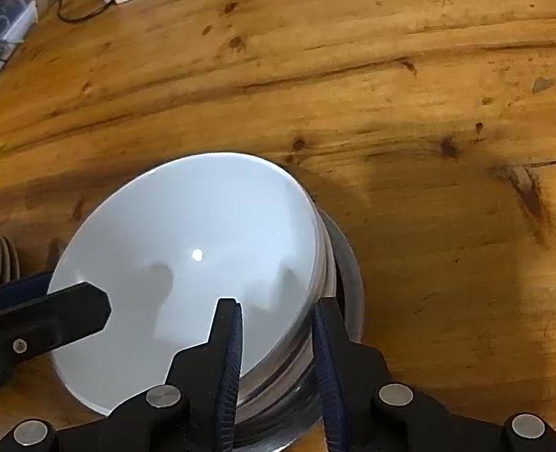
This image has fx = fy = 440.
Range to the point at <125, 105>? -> 13.8 inches.
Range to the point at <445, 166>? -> 8.5 inches.
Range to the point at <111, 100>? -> 14.3 inches.
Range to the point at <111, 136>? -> 13.2 inches.
